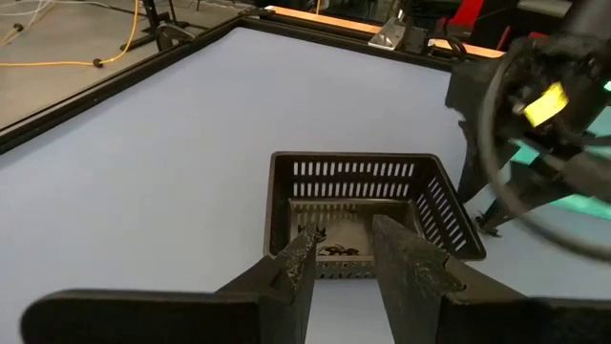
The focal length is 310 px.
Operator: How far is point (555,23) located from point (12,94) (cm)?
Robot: 299.4 cm
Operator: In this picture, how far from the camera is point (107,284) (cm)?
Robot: 24.0 cm
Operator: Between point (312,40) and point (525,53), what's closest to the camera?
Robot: Point (525,53)
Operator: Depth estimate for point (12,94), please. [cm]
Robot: 212.6 cm
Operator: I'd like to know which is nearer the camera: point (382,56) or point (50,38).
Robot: Point (382,56)
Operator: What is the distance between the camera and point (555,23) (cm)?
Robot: 73.1 cm
